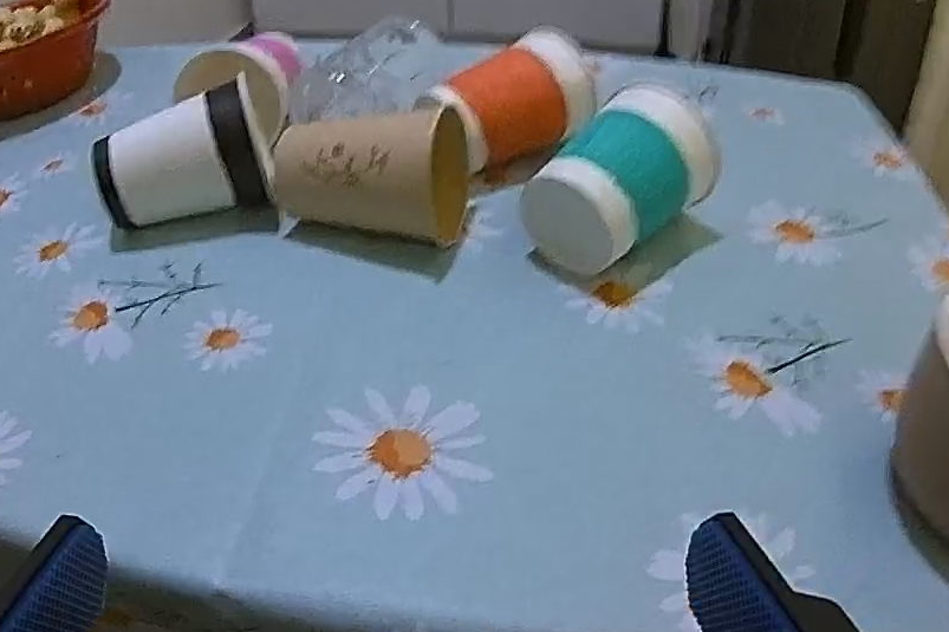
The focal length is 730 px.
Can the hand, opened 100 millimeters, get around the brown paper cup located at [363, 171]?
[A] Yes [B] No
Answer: [A]
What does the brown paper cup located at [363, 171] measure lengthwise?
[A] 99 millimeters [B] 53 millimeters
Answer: [A]
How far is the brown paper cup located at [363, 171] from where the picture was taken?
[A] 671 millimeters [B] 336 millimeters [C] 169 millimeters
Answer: [B]
